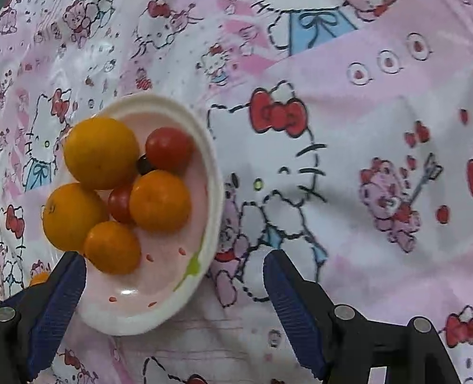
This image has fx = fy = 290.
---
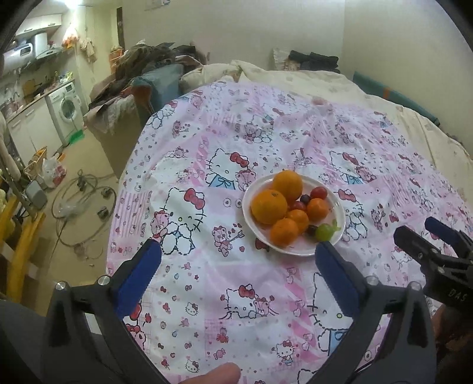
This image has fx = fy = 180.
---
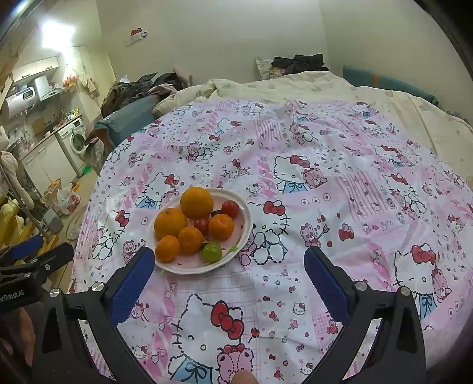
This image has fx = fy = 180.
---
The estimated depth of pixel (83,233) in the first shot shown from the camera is 0.214 metres.
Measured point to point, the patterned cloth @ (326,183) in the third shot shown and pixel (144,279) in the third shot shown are 0.343 metres apart.
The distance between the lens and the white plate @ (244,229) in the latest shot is 0.299 metres.
